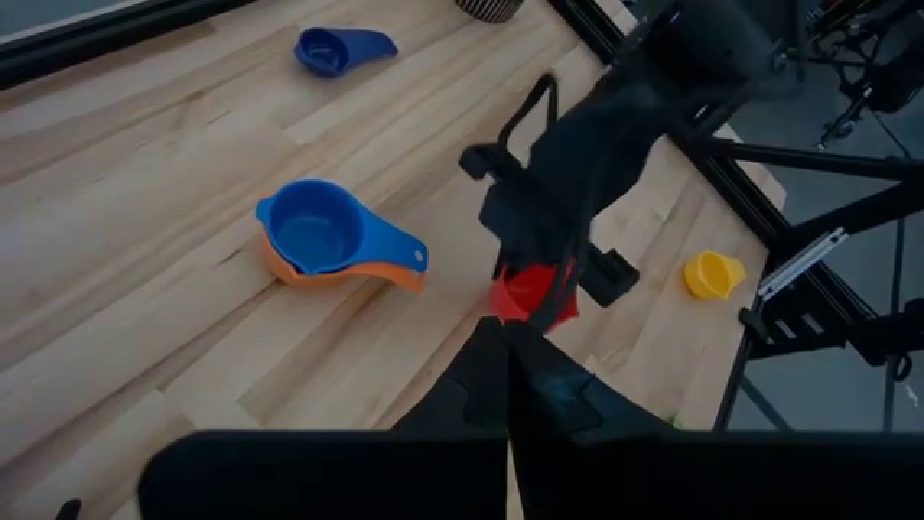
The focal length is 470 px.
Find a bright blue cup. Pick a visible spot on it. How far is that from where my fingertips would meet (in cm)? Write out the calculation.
Where the fingertips would meet: pixel (508, 346), depth ≈ 11.0 cm
Bright blue cup: pixel (314, 230), depth ≈ 39.2 cm
Ahead = object depth - fingertip depth = 39.2 - 11.0 = 28.2 cm
Right of the fingertips ≈ -13.7 cm
Down from the fingertips ≈ -4.8 cm
Total distance = √(ahead² + right² + down²) = √(28.2² + (-13.7)² + (-4.8)²) = 31.7 cm
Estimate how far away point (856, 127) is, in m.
3.446
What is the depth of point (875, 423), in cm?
236.7
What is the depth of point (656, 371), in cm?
57.0
